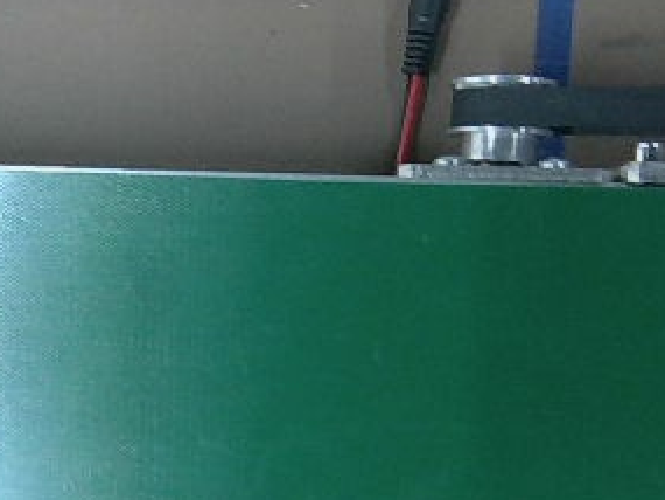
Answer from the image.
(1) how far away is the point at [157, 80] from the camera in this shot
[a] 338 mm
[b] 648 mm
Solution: [a] 338 mm
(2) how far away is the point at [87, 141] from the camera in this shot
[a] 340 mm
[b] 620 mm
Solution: [a] 340 mm
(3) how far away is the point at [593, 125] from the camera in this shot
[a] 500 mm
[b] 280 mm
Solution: [b] 280 mm
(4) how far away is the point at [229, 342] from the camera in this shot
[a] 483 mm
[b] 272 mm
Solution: [b] 272 mm
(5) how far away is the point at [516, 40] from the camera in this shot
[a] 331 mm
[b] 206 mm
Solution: [a] 331 mm
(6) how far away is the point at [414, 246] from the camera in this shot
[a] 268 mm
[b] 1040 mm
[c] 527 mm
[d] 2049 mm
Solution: [a] 268 mm
